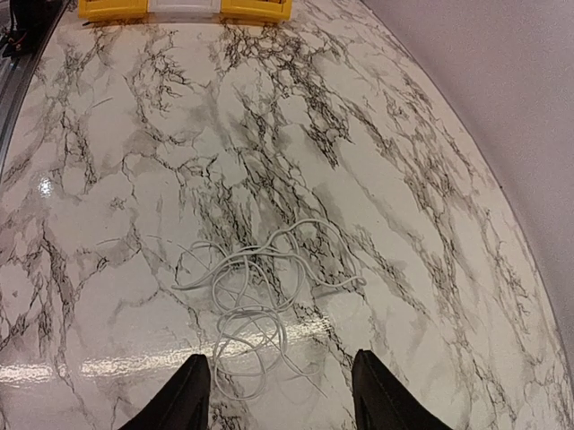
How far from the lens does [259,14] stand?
449mm

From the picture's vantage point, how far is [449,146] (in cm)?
44.2

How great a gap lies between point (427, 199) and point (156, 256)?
0.324 meters

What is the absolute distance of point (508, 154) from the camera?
17.04 inches

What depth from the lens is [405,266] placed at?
31.2 centimetres

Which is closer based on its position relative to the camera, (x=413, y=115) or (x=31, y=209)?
(x=31, y=209)

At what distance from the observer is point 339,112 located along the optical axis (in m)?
0.403

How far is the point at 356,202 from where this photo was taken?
1.100 feet

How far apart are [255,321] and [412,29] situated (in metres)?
0.687

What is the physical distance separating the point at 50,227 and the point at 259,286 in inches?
8.15

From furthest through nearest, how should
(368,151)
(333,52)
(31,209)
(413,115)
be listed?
(333,52) → (413,115) → (368,151) → (31,209)

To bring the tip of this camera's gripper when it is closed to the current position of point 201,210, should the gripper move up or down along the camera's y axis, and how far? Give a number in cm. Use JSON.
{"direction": "up", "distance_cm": 5.4}

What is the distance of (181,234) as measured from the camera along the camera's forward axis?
270mm

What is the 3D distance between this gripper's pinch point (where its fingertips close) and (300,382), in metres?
0.166

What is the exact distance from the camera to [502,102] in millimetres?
422

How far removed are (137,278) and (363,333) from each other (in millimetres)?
208

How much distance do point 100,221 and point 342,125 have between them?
0.308 metres

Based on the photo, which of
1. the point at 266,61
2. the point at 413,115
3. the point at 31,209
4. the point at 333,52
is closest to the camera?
the point at 31,209

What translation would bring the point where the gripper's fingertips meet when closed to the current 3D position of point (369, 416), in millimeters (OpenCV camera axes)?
(27, 12, -14)

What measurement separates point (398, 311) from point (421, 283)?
0.151ft

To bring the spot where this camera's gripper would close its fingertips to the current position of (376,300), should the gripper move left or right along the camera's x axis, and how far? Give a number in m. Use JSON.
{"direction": "right", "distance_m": 0.093}

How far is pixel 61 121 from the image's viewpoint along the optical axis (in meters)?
0.292

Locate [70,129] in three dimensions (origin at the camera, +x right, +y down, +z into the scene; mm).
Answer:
(-240, -96, 291)

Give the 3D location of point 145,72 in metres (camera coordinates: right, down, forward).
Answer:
(-0.179, -0.188, 0.359)

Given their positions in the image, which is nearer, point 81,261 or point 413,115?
point 81,261

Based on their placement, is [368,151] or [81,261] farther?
[368,151]

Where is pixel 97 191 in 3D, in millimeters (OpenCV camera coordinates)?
(-178, -21, 267)
